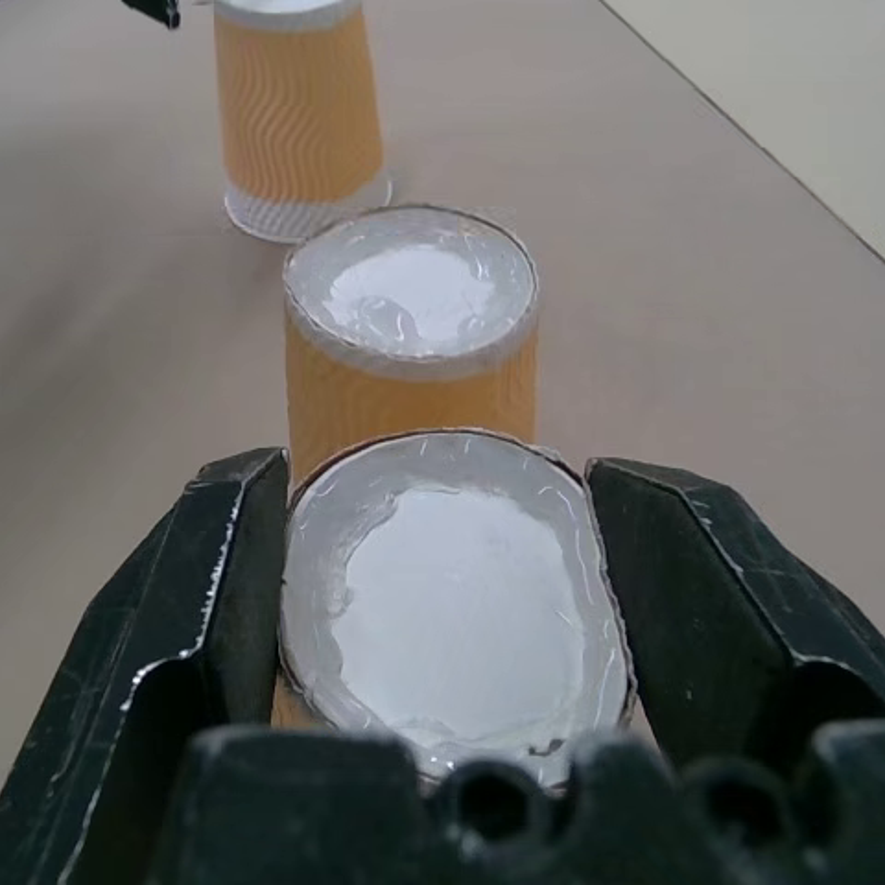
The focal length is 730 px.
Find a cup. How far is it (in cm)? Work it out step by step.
Location: (297, 100)
Edges: (222, 123), (376, 113)
Size in pixels = sqrt((376 - 222)^2 + (123 - 113)^2) = 154 px
Real size: about 5.9 cm
Distance = focal length * real size / size in pixels = 730 * 5.9 / 154 = 28.0 cm
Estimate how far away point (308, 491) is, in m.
0.108
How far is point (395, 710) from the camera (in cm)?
8.6
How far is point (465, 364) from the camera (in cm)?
14.2
